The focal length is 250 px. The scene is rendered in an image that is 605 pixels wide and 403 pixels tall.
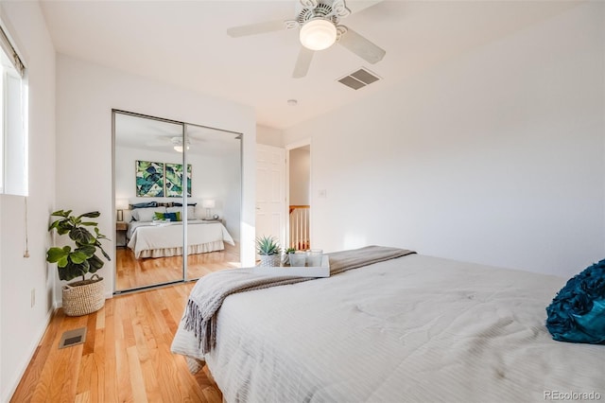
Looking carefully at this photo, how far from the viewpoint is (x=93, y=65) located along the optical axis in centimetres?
267

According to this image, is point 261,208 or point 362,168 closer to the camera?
point 362,168

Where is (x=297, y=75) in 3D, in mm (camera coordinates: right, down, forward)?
(-45, -1082, 2176)

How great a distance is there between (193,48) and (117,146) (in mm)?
1400

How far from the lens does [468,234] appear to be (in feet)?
8.13

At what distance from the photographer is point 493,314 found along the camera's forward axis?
98 centimetres

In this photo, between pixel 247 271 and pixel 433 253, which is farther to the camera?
pixel 433 253

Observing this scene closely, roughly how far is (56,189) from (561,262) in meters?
4.49

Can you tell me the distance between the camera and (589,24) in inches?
73.1

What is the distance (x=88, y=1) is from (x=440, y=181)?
338 centimetres

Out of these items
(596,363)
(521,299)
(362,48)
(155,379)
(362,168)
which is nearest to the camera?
(596,363)

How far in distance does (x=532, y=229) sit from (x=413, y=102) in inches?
67.4

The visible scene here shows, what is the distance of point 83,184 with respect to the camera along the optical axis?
261 centimetres

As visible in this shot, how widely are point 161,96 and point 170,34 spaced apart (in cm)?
106

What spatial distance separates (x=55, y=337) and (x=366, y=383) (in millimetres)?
2488

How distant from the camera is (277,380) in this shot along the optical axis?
0.76 metres

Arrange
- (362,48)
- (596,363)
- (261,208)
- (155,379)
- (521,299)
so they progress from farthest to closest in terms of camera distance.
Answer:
(261,208), (362,48), (155,379), (521,299), (596,363)

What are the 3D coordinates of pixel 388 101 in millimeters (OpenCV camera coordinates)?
(1078, -1242, 3162)

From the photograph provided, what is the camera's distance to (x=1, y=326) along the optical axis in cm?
129

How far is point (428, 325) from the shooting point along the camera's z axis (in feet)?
2.90

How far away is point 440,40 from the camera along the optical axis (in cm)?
226

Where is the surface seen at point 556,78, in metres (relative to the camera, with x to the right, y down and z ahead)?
(1.99, -0.97, 1.99)

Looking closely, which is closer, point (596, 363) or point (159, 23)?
point (596, 363)
